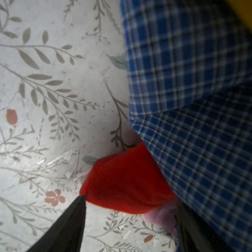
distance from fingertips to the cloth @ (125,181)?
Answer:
1.6 cm
